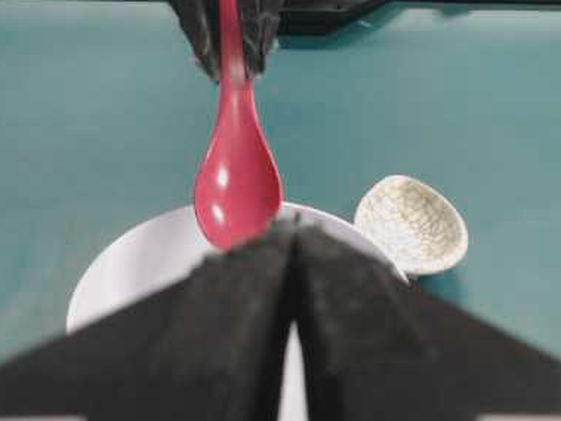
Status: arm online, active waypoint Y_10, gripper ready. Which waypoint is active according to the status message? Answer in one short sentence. The active waypoint is Y_10.
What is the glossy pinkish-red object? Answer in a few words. A spoon
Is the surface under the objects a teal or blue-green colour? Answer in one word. Yes
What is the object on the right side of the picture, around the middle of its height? It is a small cream-coloured bowl with a crackled pattern inside.
distance camera the bowl seen at x=132, y=282
(Unit: cm) A rough figure will do. 43
